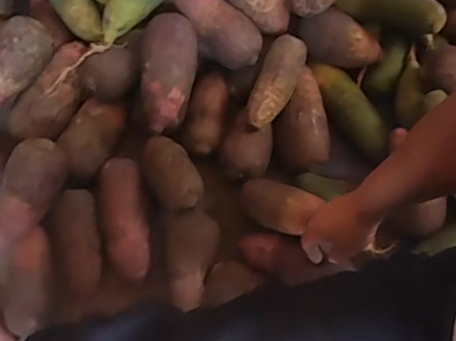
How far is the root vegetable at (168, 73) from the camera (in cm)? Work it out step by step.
Opposite edges: (167, 12), (162, 132)
True size ~ 16.9 cm
Size in the image = sqrt((167 - 162)**2 + (132 - 12)**2) = 120 px
Focal length ~ 500 px
Depth = focal length * true size / size in the image = 500 * 16.9 / 120 = 70.4 cm
